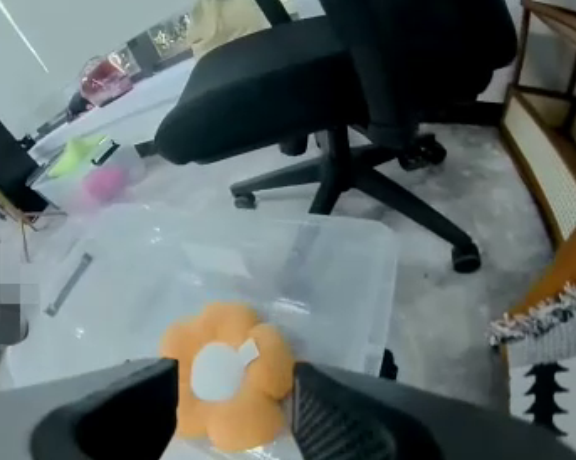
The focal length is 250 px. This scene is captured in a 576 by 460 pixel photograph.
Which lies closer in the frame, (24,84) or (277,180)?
(277,180)

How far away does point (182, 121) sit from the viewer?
0.912ft

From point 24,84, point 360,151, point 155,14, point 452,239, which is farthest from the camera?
point 24,84

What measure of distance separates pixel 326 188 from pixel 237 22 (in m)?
0.68

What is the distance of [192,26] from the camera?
2.641 ft

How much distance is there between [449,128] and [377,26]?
2.898ft

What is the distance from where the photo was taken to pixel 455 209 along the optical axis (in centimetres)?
67.6

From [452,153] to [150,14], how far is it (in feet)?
4.47

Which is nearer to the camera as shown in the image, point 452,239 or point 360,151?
point 452,239

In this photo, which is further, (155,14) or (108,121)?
(108,121)

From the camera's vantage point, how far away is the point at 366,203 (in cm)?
74.3

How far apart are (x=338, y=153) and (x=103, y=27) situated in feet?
4.52

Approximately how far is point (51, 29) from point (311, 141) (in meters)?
1.65

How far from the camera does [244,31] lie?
2.510ft

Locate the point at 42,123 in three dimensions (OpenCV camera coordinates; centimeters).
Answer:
(-208.7, -98.7, 151.1)

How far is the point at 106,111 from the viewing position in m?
1.12

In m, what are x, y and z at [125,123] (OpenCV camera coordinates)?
(-0.890, -0.619, 1.189)

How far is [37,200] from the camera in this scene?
1.35 m

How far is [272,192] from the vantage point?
0.81 meters

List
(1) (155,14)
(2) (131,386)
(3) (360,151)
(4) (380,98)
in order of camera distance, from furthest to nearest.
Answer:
1. (1) (155,14)
2. (3) (360,151)
3. (4) (380,98)
4. (2) (131,386)

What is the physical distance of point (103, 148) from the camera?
3.253 feet

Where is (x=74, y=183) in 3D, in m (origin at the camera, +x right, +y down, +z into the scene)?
(-0.996, -0.234, 0.939)

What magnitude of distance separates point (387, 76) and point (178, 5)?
1.16 m
